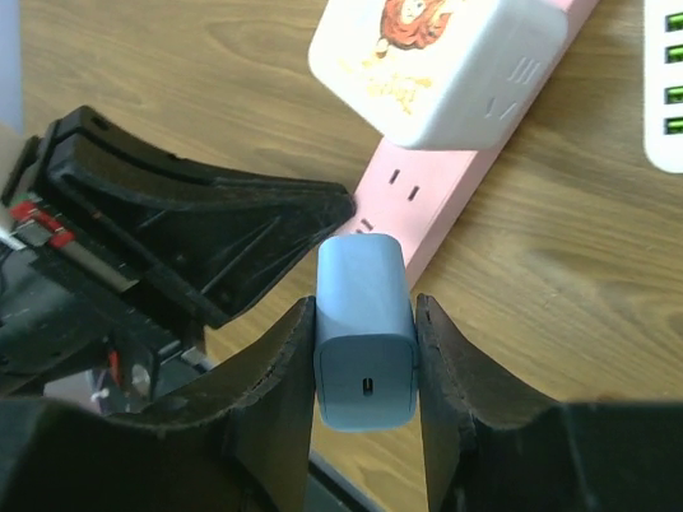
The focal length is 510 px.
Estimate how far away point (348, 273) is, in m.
0.140
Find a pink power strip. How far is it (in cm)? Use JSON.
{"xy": [412, 195], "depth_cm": 22.8}
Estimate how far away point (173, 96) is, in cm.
37.8
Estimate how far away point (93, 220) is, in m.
0.181
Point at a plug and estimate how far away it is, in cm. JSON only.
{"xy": [366, 353], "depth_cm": 12.5}
